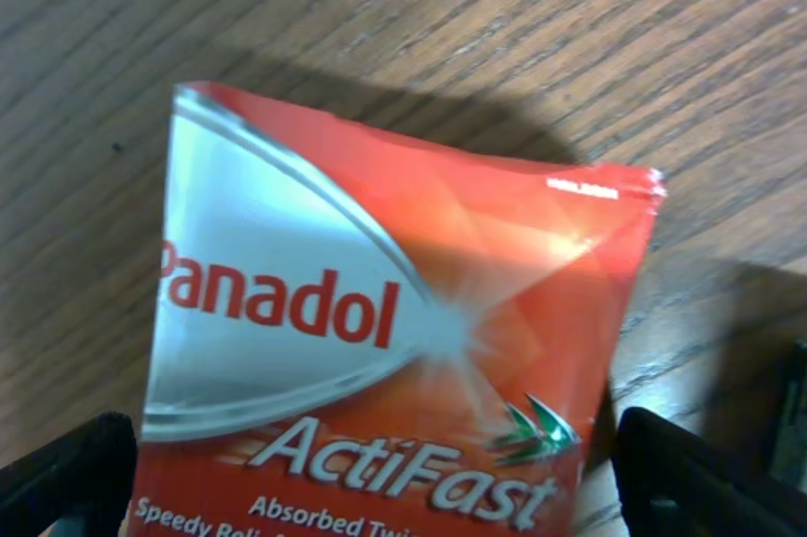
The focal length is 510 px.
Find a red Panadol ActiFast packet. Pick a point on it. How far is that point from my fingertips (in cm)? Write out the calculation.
Where the fingertips would meet: pixel (357, 437), depth ~ 9.5 cm
Red Panadol ActiFast packet: pixel (398, 271), depth ~ 7.2 cm
Ahead = object depth - fingertip depth = 7.2 - 9.5 = -2.3 cm
Right of the fingertips ~ 0.6 cm
Down from the fingertips ~ -3.2 cm
Straight-line distance = sqrt(ahead**2 + right**2 + down**2) = sqrt((-2.3)**2 + 0.6**2 + (-3.2)**2) = 4.0 cm
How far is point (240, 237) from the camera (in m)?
0.07
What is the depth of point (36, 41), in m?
0.11
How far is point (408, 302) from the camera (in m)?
0.07
